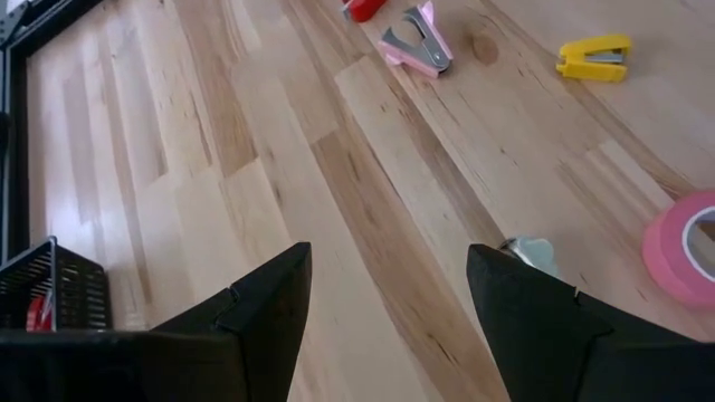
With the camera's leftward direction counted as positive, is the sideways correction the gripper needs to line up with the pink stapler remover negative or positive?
negative
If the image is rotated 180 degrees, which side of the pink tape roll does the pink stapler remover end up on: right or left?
right
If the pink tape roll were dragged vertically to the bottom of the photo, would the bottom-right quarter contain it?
yes
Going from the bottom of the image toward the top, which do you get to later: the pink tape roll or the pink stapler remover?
the pink stapler remover
